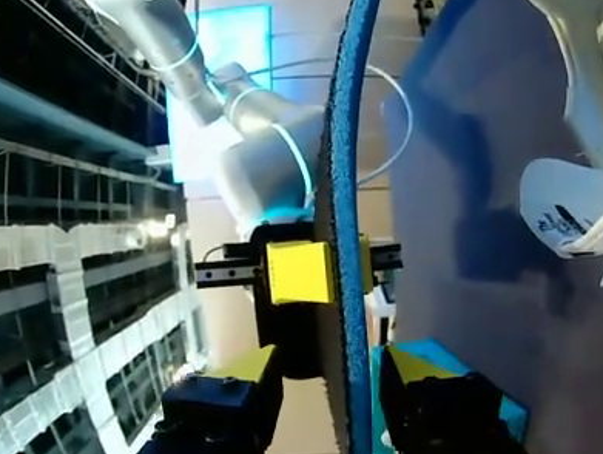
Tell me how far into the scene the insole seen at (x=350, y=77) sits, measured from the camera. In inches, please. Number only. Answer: 3.0
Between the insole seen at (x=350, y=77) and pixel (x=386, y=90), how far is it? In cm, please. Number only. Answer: 224.2
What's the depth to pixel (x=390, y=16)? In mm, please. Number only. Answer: 2062
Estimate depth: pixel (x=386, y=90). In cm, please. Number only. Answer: 205.2
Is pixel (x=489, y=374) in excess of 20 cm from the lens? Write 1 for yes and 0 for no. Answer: 1
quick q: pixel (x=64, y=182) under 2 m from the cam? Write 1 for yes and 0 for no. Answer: 0
